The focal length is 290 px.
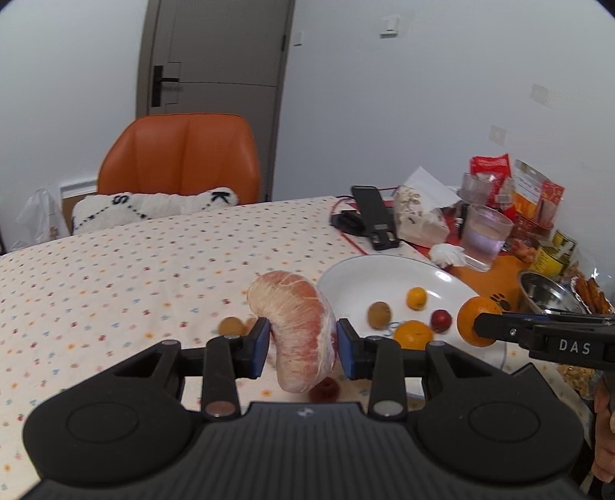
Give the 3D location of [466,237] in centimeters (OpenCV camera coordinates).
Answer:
(27.8, -3.4, 43.7)

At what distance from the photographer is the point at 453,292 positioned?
314mm

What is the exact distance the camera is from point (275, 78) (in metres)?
1.528

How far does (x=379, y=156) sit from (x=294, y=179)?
673mm

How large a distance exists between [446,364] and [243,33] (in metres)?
1.829

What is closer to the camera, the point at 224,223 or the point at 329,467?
the point at 329,467

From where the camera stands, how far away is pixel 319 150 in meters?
1.415

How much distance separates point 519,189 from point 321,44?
120.8 centimetres

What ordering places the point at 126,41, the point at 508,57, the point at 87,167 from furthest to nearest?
the point at 87,167 > the point at 126,41 > the point at 508,57

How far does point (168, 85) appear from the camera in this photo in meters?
1.222

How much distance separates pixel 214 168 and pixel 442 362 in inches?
29.55

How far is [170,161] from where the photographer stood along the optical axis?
2.342 ft

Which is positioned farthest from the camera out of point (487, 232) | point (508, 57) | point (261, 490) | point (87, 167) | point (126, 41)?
point (87, 167)

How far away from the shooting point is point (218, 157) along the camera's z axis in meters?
0.710

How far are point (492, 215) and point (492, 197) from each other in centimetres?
18.2

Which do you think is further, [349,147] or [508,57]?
[349,147]

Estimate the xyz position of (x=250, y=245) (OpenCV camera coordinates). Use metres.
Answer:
(-0.077, -0.017, 0.403)

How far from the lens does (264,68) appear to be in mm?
1457

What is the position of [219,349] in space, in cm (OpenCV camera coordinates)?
(-2.9, 3.2, 9.2)

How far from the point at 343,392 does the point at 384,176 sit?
3.375 feet

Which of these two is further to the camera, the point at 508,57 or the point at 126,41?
the point at 126,41

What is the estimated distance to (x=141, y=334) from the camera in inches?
9.28

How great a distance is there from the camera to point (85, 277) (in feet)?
0.937
